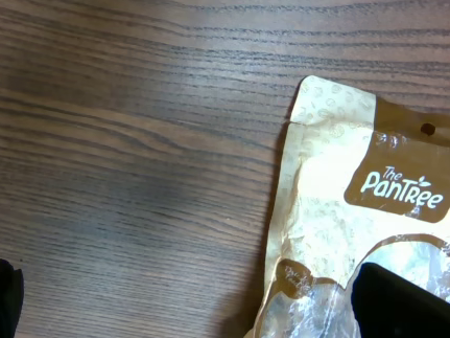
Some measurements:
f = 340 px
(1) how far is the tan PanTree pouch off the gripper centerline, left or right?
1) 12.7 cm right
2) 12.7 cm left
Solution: 1)
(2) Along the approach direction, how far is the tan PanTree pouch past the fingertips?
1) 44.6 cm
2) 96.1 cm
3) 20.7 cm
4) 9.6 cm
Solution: 4)
